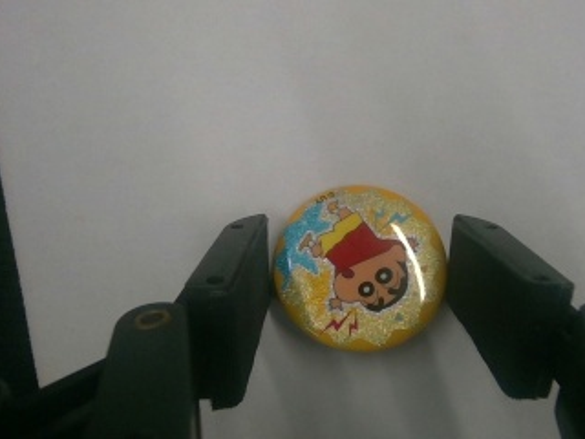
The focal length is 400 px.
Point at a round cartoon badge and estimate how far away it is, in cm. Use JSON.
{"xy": [359, 249], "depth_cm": 10.0}
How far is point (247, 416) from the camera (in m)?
0.101
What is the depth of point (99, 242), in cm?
10.9
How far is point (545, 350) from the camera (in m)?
0.064
